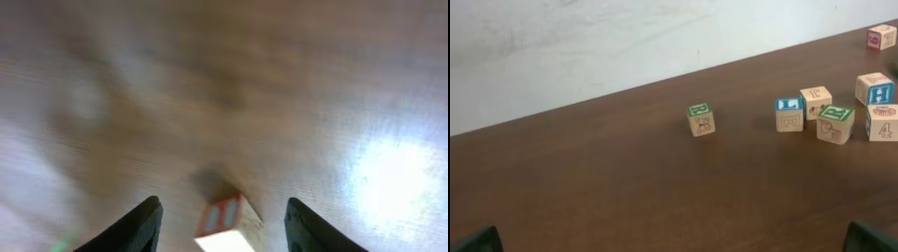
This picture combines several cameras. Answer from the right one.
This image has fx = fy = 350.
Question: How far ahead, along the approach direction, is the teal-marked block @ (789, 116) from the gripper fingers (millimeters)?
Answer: Roughly 301 millimeters.

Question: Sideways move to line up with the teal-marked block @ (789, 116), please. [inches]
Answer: It comes to 5.3 inches to the right.

